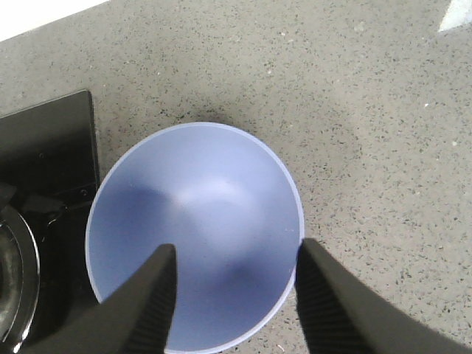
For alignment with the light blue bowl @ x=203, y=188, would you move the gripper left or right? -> Hmm, left.
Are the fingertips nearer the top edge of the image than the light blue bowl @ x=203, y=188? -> No.
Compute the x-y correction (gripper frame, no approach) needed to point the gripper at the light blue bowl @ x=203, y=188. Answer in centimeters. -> Move the gripper 2.8 centimeters left and 5.4 centimeters down.
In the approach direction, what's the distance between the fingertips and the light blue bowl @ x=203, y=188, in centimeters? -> Around 18.8 centimeters forward.
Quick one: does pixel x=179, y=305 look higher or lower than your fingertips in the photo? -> Pixel x=179, y=305 is lower in the photo.
